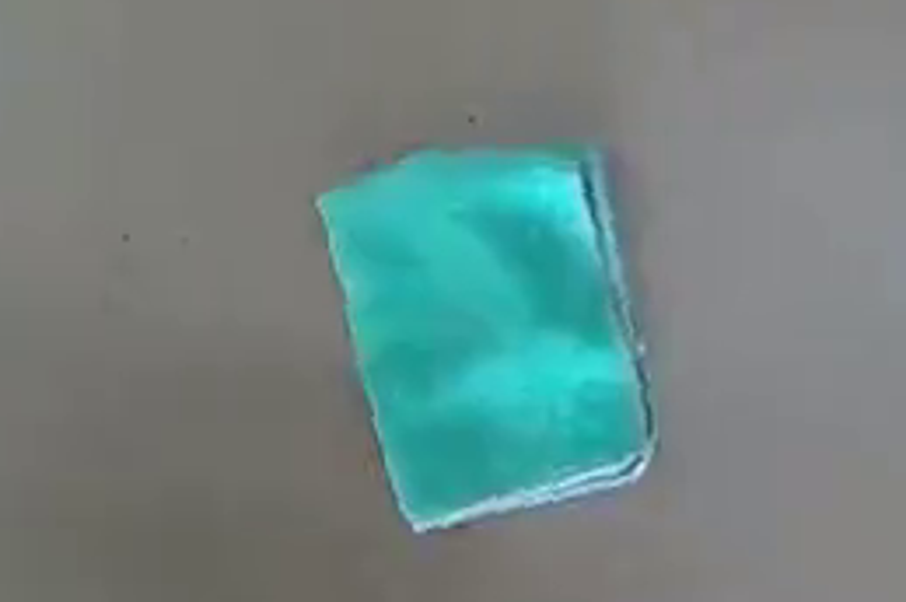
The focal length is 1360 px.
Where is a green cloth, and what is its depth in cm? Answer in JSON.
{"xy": [487, 306], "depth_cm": 55.5}
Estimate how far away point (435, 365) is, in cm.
55.9
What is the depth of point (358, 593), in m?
0.58
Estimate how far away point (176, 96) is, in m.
0.57
